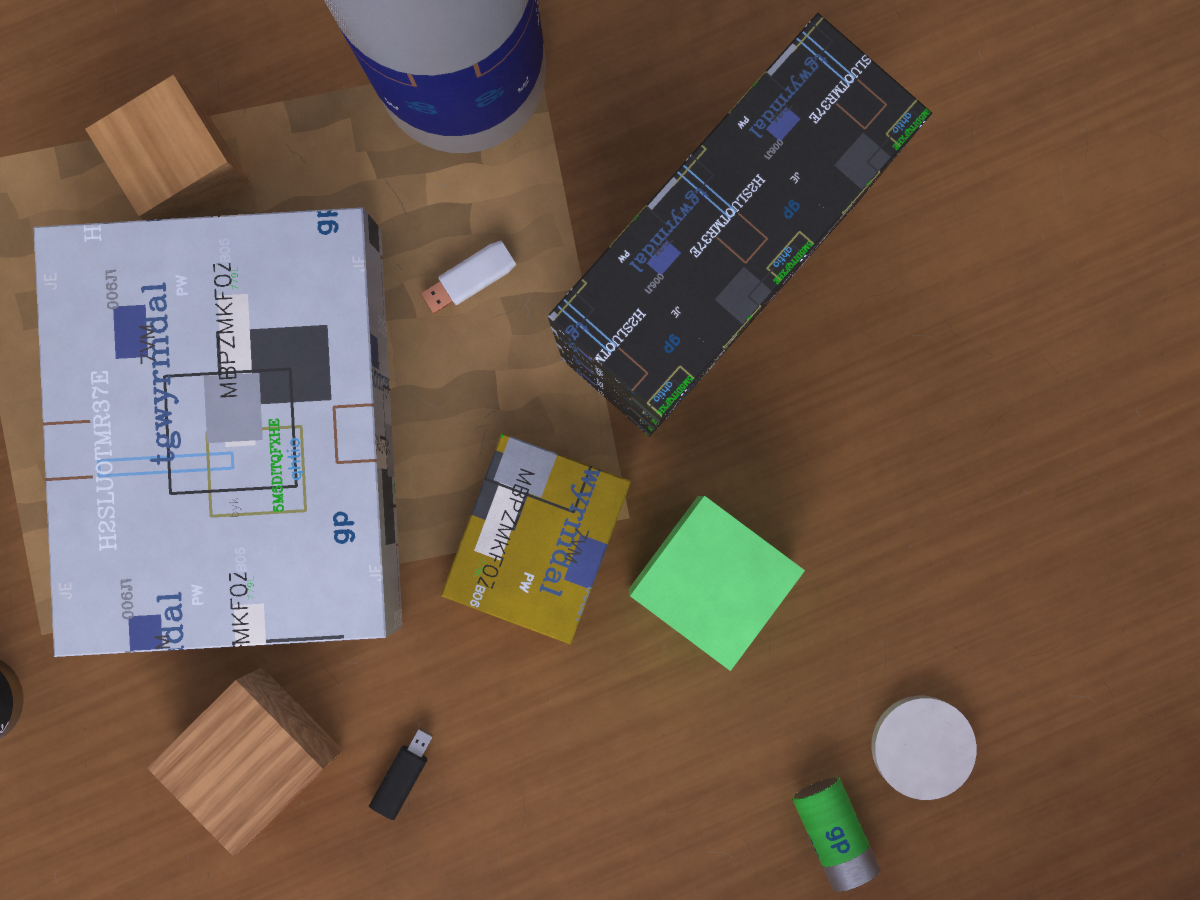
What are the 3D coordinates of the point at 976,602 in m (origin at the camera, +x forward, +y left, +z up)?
(0.836, -0.191, -0.078)

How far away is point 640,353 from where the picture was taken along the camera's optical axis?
2.097 feet

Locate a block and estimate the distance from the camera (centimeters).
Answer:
(167, 153), 79.5 centimeters

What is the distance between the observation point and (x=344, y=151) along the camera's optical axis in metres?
0.84

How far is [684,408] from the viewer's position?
2.756ft

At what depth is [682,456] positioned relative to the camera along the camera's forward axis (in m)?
0.84

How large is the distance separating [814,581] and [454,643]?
18.6 cm

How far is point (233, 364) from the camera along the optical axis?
778mm

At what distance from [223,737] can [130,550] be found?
99 mm

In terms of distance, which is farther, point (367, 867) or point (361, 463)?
point (367, 867)

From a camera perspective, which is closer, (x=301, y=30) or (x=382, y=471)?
(x=382, y=471)

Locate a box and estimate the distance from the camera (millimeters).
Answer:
(535,538), 811 millimeters

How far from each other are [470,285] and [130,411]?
0.18 m

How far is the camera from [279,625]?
2.539 ft

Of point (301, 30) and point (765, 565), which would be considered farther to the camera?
point (301, 30)

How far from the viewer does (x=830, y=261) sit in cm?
84.2

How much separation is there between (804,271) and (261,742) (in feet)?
1.17

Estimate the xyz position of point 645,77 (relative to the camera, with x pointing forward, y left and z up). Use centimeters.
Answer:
(84.5, -2.3, 19.1)

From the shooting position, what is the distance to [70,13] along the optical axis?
848 millimetres
